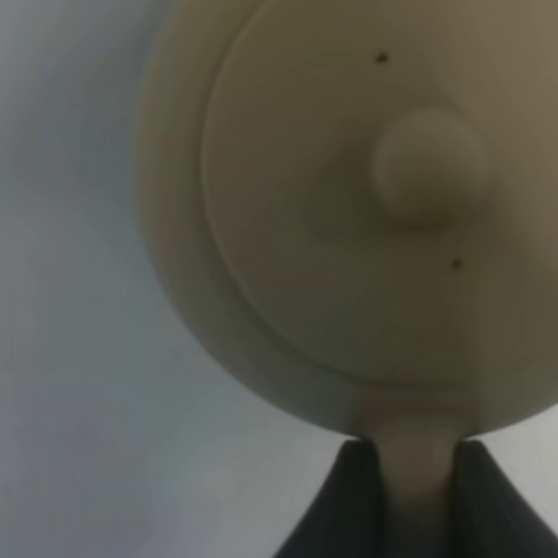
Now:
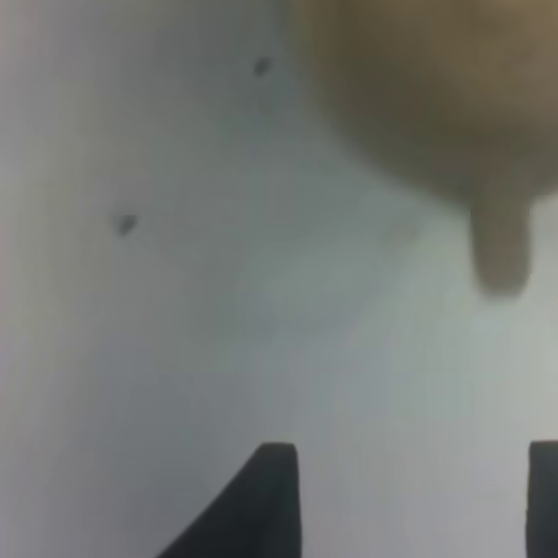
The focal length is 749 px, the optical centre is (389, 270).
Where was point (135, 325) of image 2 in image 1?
out of view
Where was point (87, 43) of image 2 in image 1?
out of view
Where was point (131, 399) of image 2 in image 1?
out of view
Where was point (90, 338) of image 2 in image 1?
out of view
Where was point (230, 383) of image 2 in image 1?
out of view
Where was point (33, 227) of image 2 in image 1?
out of view
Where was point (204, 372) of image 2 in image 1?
out of view
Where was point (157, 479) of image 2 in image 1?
out of view
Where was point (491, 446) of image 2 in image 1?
out of view
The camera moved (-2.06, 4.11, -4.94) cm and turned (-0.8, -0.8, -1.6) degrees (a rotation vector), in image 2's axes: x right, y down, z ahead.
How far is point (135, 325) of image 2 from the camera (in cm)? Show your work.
In image 1: out of view, so can't triangulate
Estimated depth ≈ 24.8 cm
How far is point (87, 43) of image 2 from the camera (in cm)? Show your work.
In image 1: out of view, so can't triangulate
Estimated depth ≈ 22.3 cm
